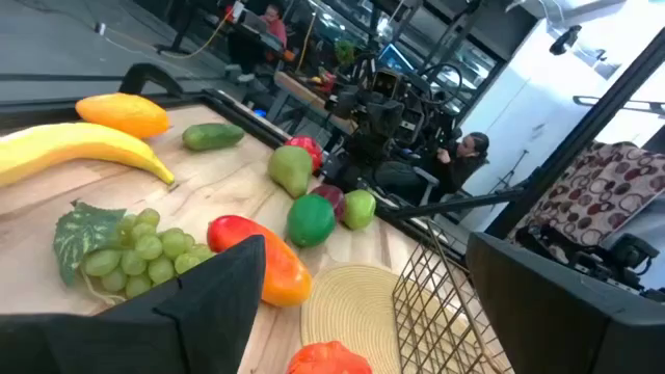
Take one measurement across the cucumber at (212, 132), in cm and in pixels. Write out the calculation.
Actual span: about 4.3 cm
Edges: (212, 122), (214, 148)
Span in the image = sqrt((214 - 212)^2 + (148 - 122)^2) = 26 px
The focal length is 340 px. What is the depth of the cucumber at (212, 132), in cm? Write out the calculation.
Distance from the camera = focal length * actual span / span in the image = 340 * 4.3 / 26 = 56.2 cm
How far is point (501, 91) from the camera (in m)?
4.767
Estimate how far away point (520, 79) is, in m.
4.681
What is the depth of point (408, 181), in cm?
248.4
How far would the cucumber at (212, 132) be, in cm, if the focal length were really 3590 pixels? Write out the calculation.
Distance from the camera = focal length * actual span / span in the image = 3590 * 4.3 / 26 = 593.7 cm
